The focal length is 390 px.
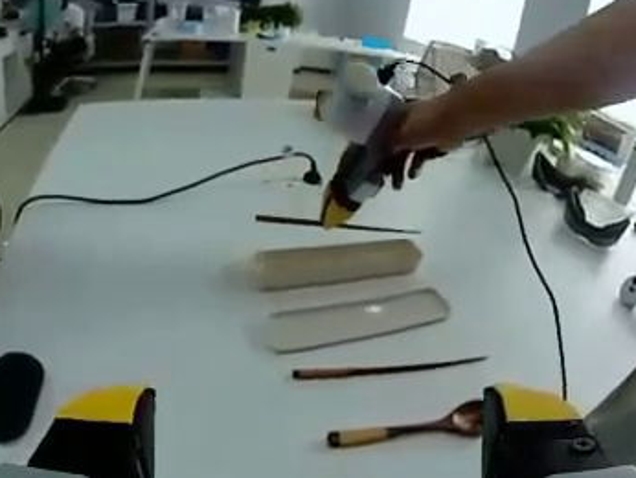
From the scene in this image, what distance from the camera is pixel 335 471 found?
11.46 inches

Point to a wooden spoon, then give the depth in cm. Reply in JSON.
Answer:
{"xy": [407, 425], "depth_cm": 33.1}

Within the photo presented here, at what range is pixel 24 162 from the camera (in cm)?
224.8

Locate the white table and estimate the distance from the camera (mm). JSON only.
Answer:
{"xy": [127, 320], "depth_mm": 391}

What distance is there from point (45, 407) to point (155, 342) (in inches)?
5.61

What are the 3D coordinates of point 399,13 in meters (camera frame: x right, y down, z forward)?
(1.023, -2.853, 4.269)

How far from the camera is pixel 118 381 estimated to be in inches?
12.80

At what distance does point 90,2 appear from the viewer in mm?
4046

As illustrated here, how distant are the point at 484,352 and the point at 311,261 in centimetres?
24.7

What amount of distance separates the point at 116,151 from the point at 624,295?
1.037 meters

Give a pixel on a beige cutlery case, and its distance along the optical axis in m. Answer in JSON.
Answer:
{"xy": [339, 261], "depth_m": 0.512}

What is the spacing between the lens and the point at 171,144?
0.797 metres

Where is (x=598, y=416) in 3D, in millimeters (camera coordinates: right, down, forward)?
(331, 221, 341)

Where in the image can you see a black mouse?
(10, 392)

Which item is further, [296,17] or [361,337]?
[296,17]

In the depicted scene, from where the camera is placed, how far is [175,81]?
4021mm

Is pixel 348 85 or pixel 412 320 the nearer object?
pixel 348 85

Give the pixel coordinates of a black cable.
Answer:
(147, 201)

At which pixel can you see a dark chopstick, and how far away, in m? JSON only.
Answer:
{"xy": [388, 370], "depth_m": 0.393}

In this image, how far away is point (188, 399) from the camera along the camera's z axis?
328mm

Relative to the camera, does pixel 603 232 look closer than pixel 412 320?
No

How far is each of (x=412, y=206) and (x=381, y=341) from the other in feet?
1.158

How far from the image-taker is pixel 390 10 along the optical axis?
441.6 centimetres
